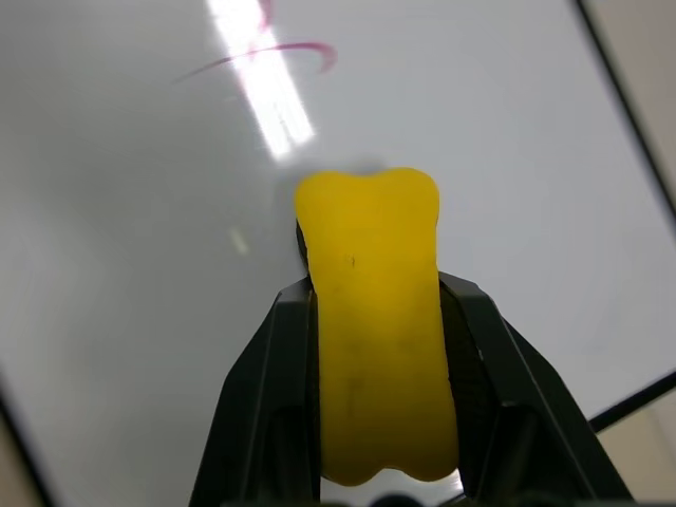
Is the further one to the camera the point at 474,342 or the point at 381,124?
the point at 381,124

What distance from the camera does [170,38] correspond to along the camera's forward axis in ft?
0.35

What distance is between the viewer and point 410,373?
7.7 cm

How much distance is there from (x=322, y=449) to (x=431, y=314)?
32 mm

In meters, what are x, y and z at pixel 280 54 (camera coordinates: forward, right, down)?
(0.113, -0.014, -0.054)

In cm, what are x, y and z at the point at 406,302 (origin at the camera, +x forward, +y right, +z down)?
(8.3, 1.5, 1.0)

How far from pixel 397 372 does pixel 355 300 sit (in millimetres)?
16

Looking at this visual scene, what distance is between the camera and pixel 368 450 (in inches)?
2.88

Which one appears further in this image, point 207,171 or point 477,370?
point 207,171

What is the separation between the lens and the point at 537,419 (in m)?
0.06

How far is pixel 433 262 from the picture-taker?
0.09 metres

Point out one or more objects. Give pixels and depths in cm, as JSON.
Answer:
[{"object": "yellow eraser", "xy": [369, 222], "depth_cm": 9.0}]

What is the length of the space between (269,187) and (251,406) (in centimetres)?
6.4

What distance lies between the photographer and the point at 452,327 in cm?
7.9

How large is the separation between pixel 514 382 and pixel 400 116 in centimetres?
8.1

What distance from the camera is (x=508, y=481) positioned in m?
0.07

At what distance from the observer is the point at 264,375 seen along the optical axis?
2.56 inches
